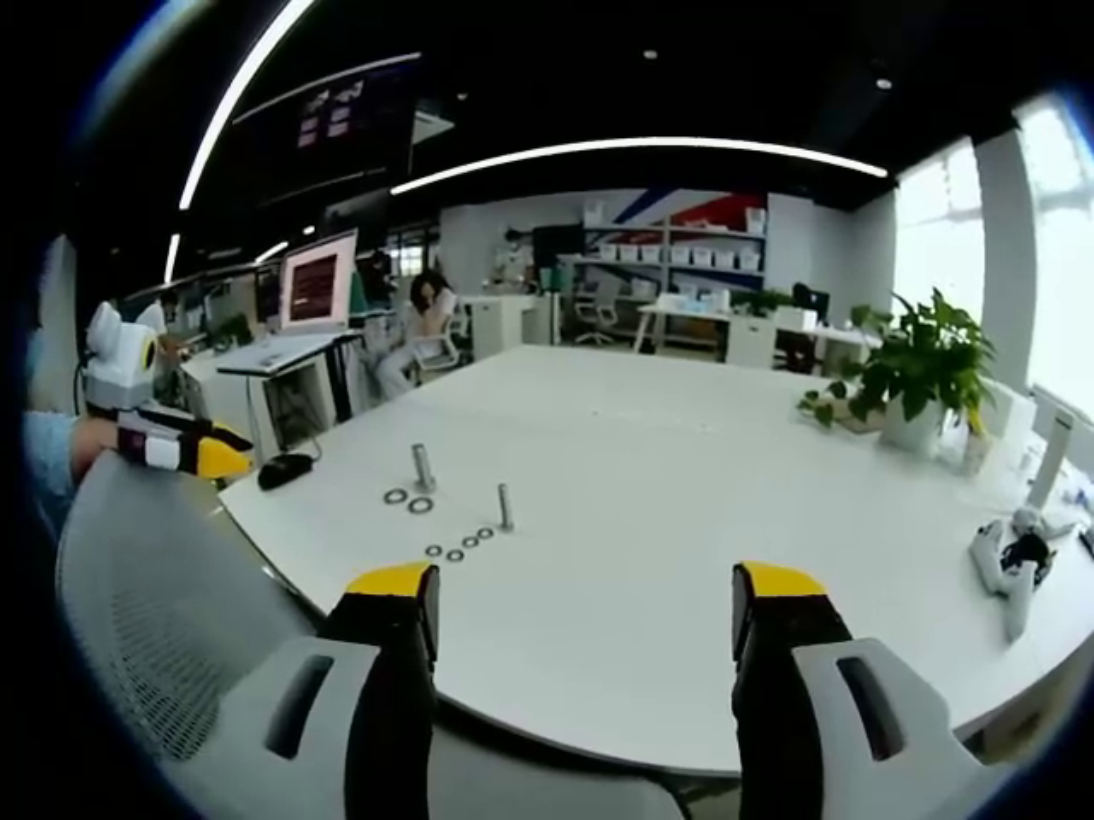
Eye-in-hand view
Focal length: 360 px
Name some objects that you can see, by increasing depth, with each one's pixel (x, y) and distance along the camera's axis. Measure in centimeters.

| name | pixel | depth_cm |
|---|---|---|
| black computer mouse | [282, 468] | 44.8 |
| metal bolt | [424, 482] | 46.1 |
| computer monitor | [317, 277] | 71.6 |
| white storage bin | [756, 219] | 442.3 |
| white storage bin | [749, 260] | 467.6 |
| white storage bin | [723, 258] | 481.9 |
| white storage bin | [681, 255] | 506.0 |
| white storage bin | [592, 210] | 538.0 |

